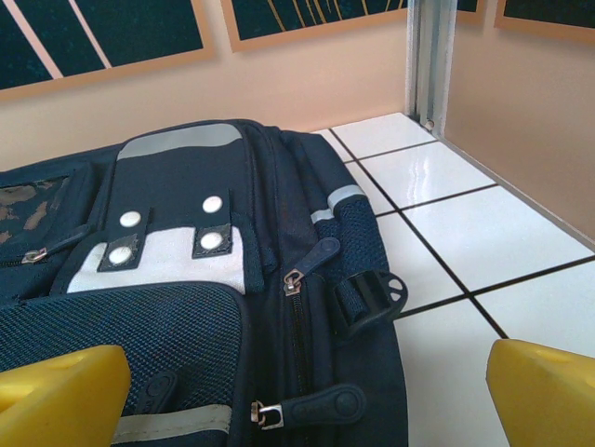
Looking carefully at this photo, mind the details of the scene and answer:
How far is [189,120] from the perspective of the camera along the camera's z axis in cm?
45.5

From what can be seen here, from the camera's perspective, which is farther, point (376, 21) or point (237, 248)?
point (376, 21)

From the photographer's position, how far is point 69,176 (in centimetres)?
31.1

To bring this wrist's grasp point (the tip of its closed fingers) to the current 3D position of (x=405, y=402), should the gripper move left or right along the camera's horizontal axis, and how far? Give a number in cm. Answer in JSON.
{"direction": "right", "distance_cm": 4.1}

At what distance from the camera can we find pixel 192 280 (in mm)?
195

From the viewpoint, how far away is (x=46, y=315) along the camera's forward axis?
183 mm

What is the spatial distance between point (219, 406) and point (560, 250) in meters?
0.242

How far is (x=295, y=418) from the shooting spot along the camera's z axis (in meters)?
0.130

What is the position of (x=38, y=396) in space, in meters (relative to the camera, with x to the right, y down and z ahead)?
(-0.047, 0.031, 0.066)

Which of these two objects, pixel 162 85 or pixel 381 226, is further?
pixel 162 85

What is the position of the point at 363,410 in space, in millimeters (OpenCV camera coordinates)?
(24, 66, 131)

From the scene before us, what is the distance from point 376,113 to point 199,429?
0.465 metres

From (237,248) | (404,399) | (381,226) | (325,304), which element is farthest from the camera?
(381,226)

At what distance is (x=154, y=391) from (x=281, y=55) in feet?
1.335

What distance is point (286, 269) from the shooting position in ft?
0.705

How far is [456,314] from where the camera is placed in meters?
0.218

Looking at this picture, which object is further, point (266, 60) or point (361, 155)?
point (266, 60)

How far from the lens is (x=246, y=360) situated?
14.6 centimetres

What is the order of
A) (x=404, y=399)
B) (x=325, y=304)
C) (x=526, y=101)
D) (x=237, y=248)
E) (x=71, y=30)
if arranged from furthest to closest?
(x=71, y=30) > (x=526, y=101) > (x=237, y=248) > (x=325, y=304) > (x=404, y=399)

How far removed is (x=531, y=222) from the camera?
0.273 m

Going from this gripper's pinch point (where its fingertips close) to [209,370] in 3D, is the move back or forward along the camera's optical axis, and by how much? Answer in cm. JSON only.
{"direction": "forward", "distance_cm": 5.0}

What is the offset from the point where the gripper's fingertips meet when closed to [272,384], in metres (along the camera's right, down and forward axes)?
(-0.013, 0.033, 0.064)

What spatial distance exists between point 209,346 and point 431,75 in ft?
1.459

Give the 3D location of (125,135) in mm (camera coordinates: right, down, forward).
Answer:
(-209, -112, 447)

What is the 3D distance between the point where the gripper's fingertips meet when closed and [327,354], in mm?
77

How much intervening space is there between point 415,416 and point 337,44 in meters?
0.416

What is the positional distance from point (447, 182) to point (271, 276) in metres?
0.202
